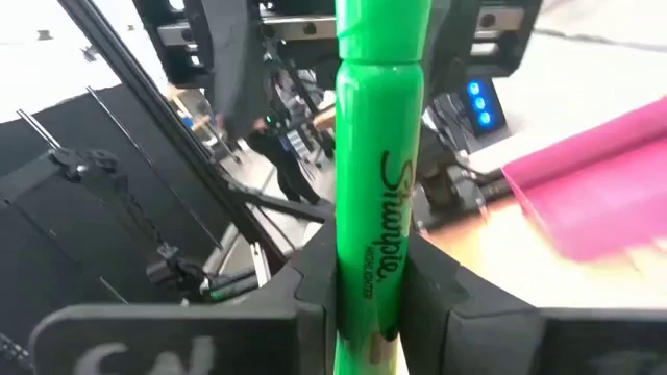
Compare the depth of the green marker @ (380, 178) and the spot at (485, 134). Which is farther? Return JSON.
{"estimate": "spot at (485, 134)"}
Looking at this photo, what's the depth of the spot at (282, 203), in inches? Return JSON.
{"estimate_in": 25}
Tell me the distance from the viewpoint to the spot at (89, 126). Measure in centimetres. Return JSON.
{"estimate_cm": 232}
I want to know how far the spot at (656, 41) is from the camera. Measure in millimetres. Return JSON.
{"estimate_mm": 2375}
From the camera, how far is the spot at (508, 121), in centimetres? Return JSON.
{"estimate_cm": 259}
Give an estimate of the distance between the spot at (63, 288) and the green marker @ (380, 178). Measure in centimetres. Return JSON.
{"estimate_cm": 245}
